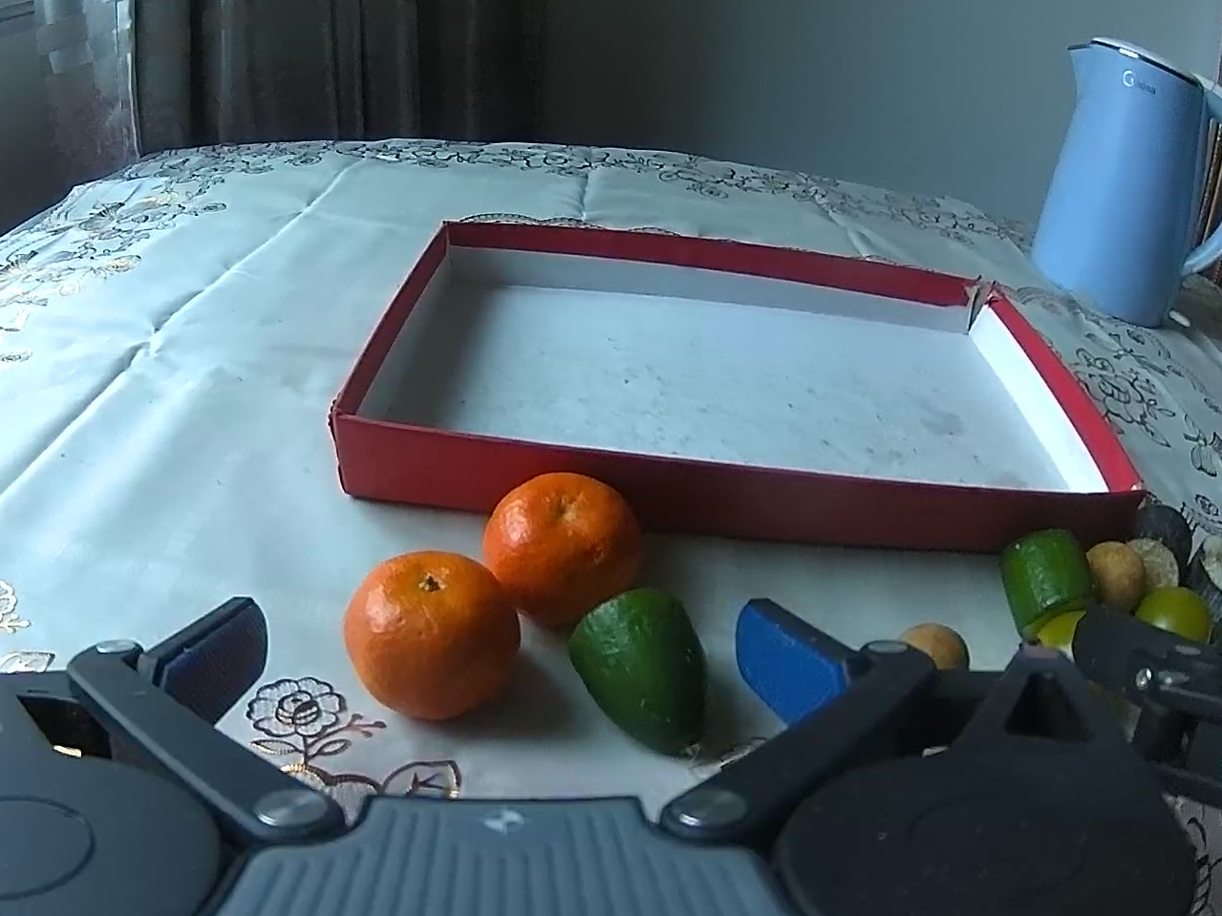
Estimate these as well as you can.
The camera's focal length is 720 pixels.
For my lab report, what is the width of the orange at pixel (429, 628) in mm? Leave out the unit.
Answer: 41
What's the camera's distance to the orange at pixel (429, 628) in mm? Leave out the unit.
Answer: 158
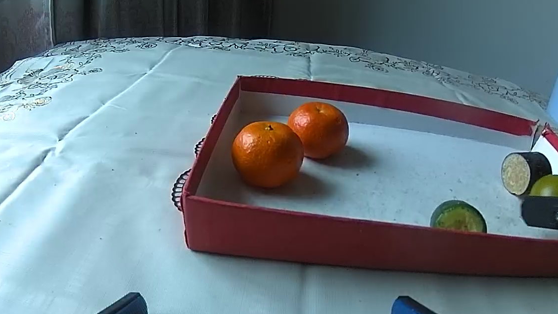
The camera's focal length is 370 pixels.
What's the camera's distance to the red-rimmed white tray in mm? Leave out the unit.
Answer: 221
